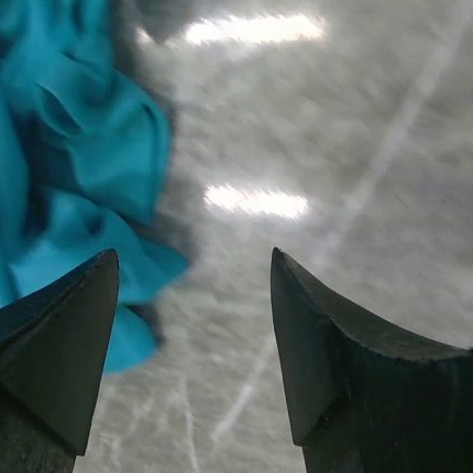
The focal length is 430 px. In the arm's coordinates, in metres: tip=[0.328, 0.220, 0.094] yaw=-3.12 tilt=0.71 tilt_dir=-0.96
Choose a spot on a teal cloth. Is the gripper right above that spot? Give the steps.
Teal cloth: pixel (12, 151)
Going straight down, the gripper lands at: (267, 200)
Error right in the picture: about -0.127 m
Error up in the picture: about 0.023 m
Picture right, in the arm's axes = (cos(yaw), sin(yaw)) = (cos(-3.12), sin(-3.12)) = (-1.000, -0.022)
Picture up, in the arm's axes = (-sin(yaw), cos(yaw)) = (0.022, -1.000)
Move = error right * picture right + error up * picture up = -0.127 * (-1.000, -0.022) + 0.023 * (0.022, -1.000) = (0.128, -0.020) m
Goal = tip + move = (0.328, 0.220) + (0.128, -0.020) = (0.456, 0.200) m
Length of the move = sqrt(0.128^2 + (-0.020)^2) = 0.130 m
Lined up (within 0.02 m)? 0.130 >= 0.02, so no
